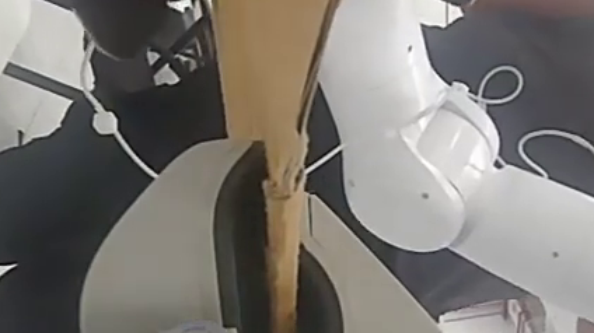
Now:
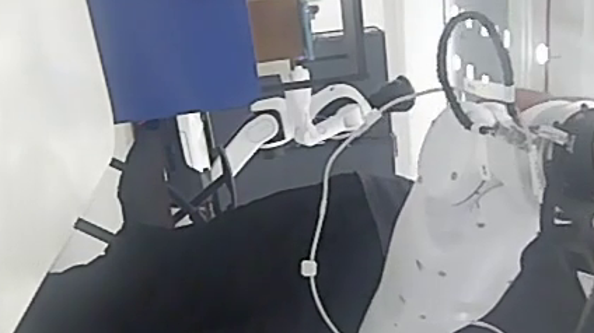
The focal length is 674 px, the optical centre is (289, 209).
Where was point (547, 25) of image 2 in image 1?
out of view
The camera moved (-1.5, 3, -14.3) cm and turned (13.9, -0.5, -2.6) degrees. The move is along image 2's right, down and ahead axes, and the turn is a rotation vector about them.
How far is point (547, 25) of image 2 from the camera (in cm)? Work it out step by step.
In image 1: out of view, so can't triangulate
Estimated depth ≈ 731.0 cm
